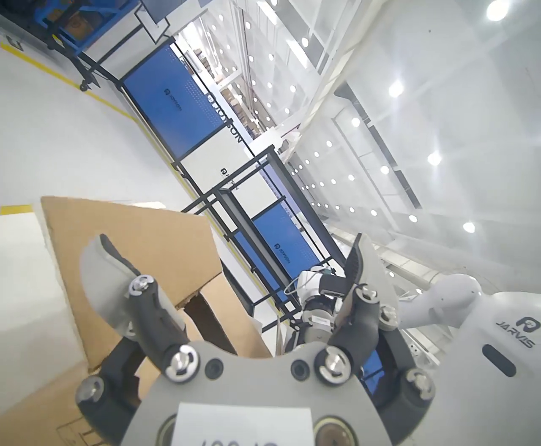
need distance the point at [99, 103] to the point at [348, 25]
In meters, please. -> 4.11 m
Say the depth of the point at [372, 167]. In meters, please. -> 5.07 m
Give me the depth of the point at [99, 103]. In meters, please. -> 2.09 m
